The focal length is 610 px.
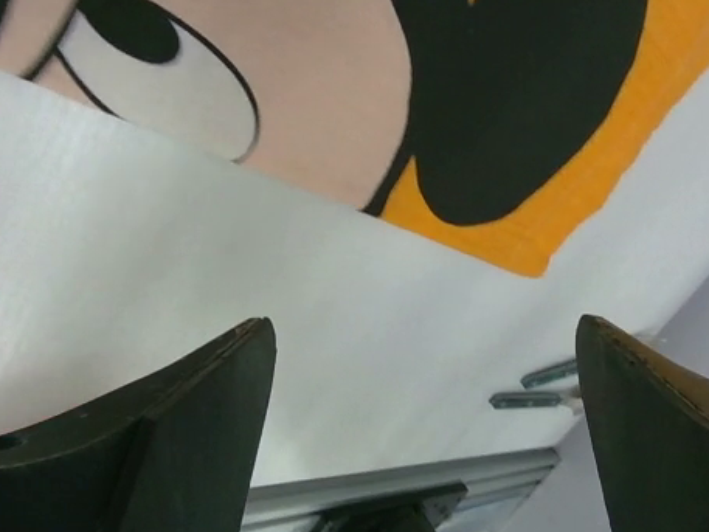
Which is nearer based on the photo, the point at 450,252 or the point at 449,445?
the point at 450,252

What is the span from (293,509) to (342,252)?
0.244 meters

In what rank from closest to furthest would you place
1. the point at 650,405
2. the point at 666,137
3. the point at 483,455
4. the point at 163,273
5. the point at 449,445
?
the point at 650,405, the point at 163,273, the point at 666,137, the point at 449,445, the point at 483,455

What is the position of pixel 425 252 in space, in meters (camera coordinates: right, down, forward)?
(0.041, -0.008, 0.340)

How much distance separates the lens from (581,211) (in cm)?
39.5

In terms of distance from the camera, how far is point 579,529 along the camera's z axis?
743 mm

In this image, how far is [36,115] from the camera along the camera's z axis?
195mm

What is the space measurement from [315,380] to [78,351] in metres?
0.142

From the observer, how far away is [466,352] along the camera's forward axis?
446mm

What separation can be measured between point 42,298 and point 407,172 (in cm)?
16.1

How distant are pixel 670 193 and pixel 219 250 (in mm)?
360

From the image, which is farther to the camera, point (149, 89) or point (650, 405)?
point (149, 89)

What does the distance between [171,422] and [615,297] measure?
1.651 feet

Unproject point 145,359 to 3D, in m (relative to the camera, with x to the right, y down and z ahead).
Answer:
(-0.094, 0.042, 0.287)

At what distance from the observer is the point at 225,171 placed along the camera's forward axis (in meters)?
0.241

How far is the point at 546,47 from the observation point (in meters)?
0.280

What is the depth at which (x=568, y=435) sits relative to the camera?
0.768 metres

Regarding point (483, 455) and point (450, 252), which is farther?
point (483, 455)

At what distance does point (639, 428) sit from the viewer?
0.330ft

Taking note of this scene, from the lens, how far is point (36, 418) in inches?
10.93

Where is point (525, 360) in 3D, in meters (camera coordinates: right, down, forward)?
(0.147, 0.082, 0.512)

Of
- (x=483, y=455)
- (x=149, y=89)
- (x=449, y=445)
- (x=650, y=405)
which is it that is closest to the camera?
(x=650, y=405)

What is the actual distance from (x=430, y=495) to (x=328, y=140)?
1.387 ft
